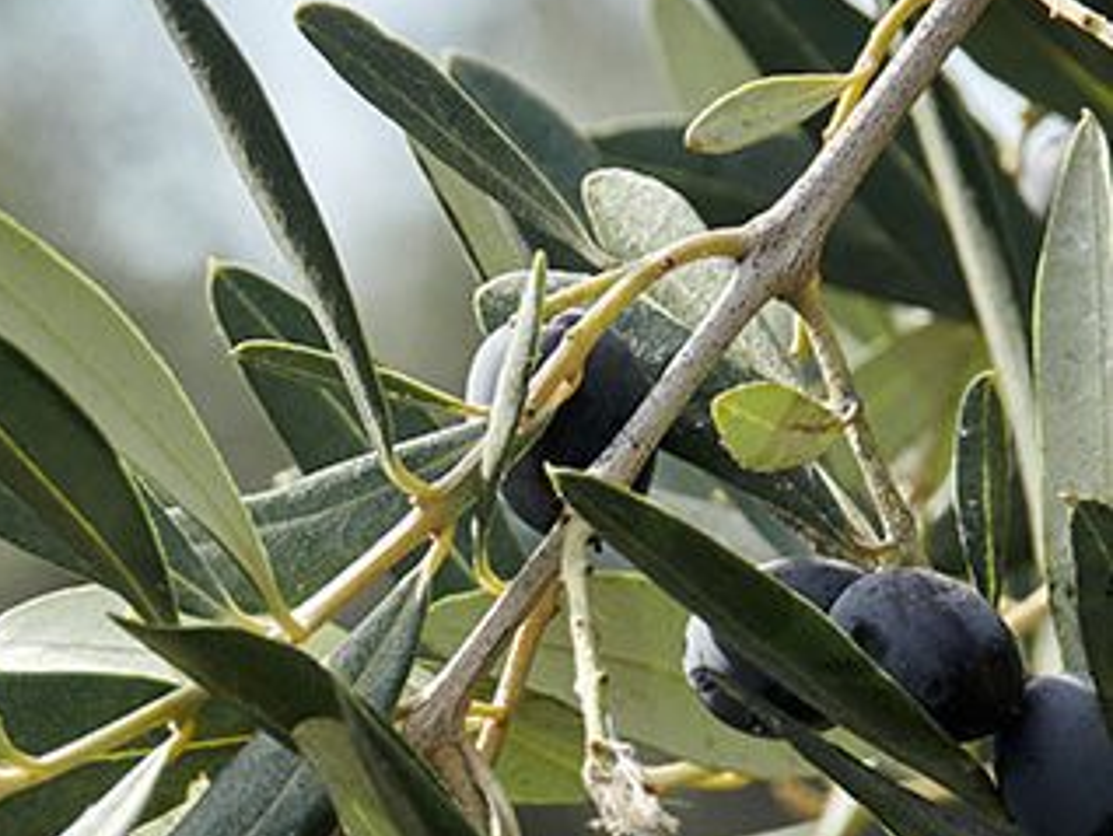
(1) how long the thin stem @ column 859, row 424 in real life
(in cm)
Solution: 2.5
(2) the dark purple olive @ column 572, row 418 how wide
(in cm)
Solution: 1.7
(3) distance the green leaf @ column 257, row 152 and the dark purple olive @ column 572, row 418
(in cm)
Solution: 3.5
